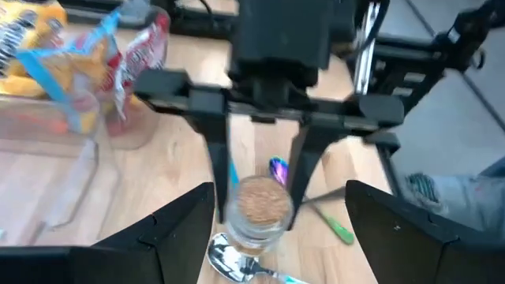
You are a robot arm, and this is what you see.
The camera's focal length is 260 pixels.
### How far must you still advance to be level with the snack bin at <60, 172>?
166 millimeters or so.

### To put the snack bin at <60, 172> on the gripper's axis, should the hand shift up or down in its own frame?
You'd move down.

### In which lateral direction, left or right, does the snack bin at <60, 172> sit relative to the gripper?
Should be left.

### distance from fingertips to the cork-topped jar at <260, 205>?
41 millimeters in a straight line.

